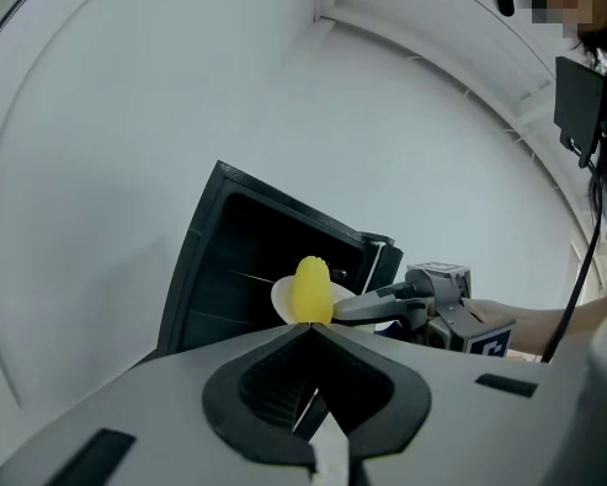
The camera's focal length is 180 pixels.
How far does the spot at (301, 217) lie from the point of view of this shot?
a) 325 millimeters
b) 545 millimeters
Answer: a)
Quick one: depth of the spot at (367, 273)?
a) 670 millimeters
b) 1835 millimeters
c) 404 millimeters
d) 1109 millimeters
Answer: c)
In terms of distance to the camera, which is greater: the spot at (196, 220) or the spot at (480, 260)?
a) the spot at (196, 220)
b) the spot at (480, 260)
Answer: b)
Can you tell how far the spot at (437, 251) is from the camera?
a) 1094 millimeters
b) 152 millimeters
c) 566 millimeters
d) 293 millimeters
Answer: a)
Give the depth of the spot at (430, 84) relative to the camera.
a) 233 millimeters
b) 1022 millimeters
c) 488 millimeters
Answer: b)
